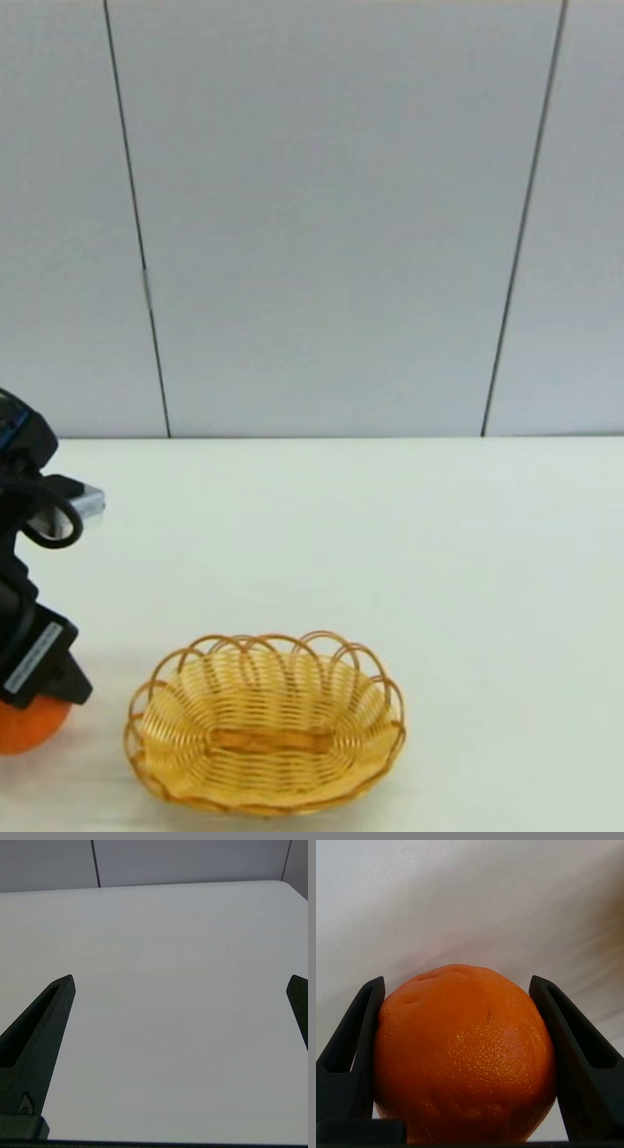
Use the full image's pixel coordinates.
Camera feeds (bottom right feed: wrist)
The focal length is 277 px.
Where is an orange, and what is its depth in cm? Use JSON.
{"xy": [464, 1054], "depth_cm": 7.9}
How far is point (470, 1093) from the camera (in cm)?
7.7
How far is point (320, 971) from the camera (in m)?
0.158
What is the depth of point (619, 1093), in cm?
7.1
